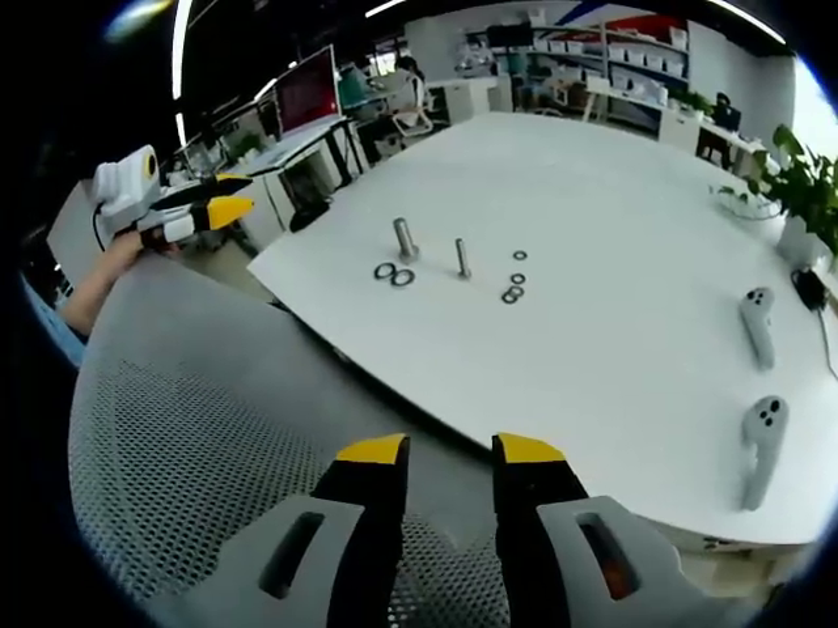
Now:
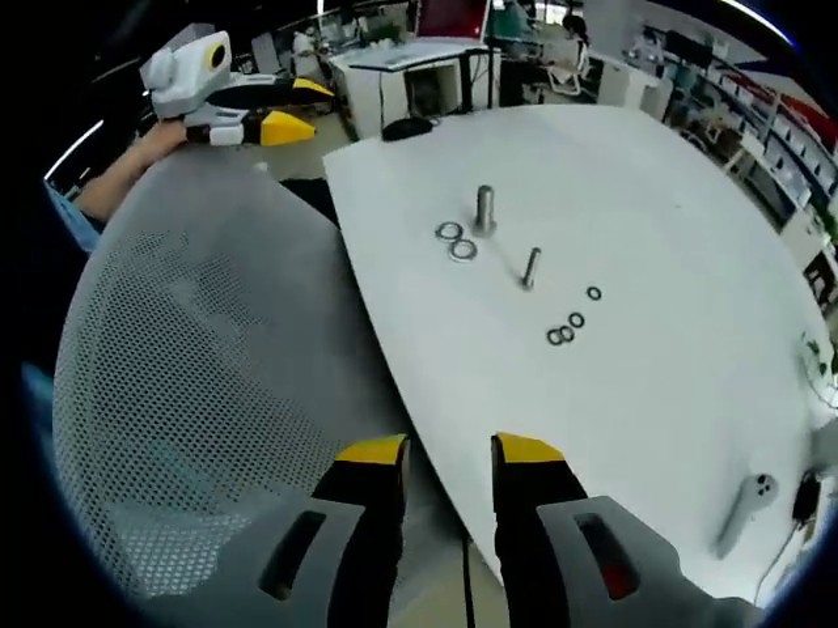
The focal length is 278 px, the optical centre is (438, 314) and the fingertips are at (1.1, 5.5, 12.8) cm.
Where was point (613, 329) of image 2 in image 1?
[551, 273]
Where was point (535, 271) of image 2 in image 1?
[466, 259]
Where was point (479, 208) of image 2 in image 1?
[400, 240]
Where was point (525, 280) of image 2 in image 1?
[463, 272]
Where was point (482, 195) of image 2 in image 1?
[398, 227]
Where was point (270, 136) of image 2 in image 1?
[216, 218]
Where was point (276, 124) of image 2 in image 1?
[219, 206]
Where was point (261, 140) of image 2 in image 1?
[210, 224]
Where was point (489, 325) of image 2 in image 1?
[452, 317]
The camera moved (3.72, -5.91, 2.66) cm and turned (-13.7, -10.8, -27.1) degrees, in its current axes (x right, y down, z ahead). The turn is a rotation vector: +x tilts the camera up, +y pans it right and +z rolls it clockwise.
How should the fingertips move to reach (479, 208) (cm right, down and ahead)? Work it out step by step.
Same point in image 1: (400, 240)
Lens distortion: too large to triangulate
Depth: about 30.8 cm
Right of the camera: about 4.9 cm
Down from the camera: about -12.5 cm
Offset = (right, down, depth) - fingertips = (4.9, -12.5, 30.8) - (1.1, 5.5, 12.8) = (3.8, -18.0, 18.0) cm
Would the fingertips close on that exact spot? no
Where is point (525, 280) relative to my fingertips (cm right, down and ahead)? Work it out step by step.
Same point in image 1: (463, 272)
Lens distortion: small
Without the rotation = (463, 272) rotated by (13.7, 10.8, 27.1) degrees = (554, 230)
Disparity in y = 230 - 280 = -50 px
Pixels from centre = 230 - 314 = -84 px
Depth = (focal length * move down - pixels from centre * move ahead) / disparity = (278 * (-5.91) - (-84) * 2.66) / (-50) = (-1642.98 - (-223.44)) / (-50) = -1419.54 / (-50) = 28.4 cm
Right of the camera: about 9.3 cm
Down from the camera: about -3.6 cm
Offset = (right, down, depth) - fingertips = (9.3, -3.6, 28.4) - (1.1, 5.5, 12.8) = (8.2, -9.1, 15.6) cm
Would the fingertips close on that exact spot? no
